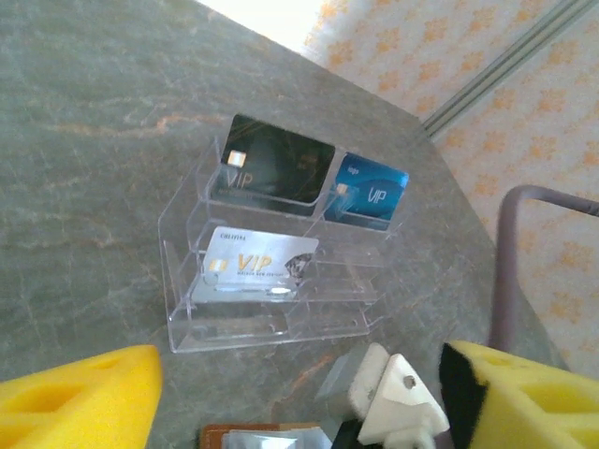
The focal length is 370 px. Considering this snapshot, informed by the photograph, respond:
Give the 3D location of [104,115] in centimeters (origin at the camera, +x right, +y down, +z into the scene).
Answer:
(-16.1, -9.3, 30.9)

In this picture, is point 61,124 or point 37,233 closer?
point 37,233

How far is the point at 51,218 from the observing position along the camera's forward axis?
23.6cm

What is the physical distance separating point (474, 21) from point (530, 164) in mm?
301

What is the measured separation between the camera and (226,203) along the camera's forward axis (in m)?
0.237

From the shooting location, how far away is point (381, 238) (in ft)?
1.146

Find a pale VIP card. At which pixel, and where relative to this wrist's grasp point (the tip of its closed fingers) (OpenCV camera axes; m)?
[253,267], offset (-0.030, -0.006, 0.158)

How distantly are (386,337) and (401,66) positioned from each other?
587mm

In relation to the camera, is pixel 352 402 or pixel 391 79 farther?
pixel 391 79

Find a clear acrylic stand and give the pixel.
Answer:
(178, 234)

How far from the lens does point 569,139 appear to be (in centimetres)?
69.2

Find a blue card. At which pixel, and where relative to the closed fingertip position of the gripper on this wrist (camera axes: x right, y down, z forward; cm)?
[370, 192], offset (6.3, -6.3, 21.9)

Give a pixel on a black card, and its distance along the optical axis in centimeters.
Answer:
(276,169), 25.0 centimeters

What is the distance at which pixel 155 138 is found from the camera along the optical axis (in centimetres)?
33.0

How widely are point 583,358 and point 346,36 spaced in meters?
0.697

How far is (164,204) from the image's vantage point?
297 millimetres

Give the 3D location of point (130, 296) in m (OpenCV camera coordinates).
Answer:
(-0.108, 0.047, 0.240)

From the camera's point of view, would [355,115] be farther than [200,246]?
Yes

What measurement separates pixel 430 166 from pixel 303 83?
12.66 inches

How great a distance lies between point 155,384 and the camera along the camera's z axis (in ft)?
0.298

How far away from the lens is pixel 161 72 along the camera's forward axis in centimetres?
38.7
